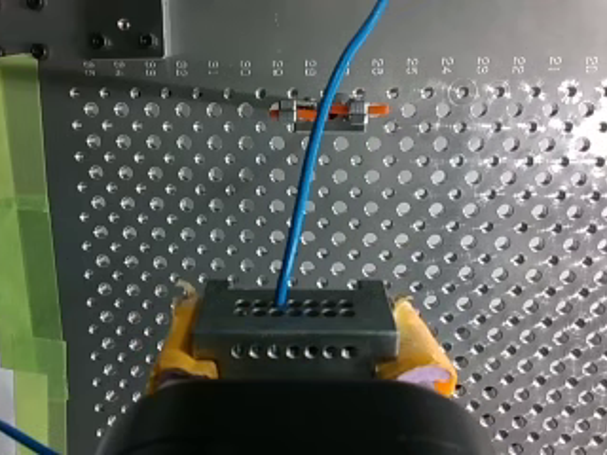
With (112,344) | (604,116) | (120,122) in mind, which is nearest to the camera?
(604,116)

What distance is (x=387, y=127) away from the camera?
352 mm

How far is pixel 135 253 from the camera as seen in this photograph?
0.380 m

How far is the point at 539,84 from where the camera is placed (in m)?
0.338

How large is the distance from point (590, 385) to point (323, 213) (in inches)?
8.03

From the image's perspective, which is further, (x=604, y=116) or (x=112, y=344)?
(x=112, y=344)

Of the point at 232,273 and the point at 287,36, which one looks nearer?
the point at 287,36

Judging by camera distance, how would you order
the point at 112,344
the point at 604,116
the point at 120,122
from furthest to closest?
1. the point at 112,344
2. the point at 120,122
3. the point at 604,116

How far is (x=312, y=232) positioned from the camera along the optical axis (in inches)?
14.52

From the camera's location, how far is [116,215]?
1.236 feet

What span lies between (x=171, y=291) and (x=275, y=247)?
0.078 m

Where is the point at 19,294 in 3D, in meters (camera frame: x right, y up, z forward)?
(-0.199, -0.047, 0.395)

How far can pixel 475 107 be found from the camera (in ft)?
1.129

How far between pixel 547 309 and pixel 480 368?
56mm

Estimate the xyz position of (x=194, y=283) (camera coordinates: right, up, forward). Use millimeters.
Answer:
(-74, -38, 382)

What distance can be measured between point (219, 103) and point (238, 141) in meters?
0.026

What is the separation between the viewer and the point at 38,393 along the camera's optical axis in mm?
409

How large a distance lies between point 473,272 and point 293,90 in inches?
6.30

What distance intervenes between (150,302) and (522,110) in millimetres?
267

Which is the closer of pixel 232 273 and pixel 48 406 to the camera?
pixel 232 273

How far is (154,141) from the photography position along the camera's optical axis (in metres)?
0.365

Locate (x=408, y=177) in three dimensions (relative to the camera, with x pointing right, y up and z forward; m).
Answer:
(0.065, 0.031, 0.357)

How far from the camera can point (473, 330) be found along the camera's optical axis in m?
0.370
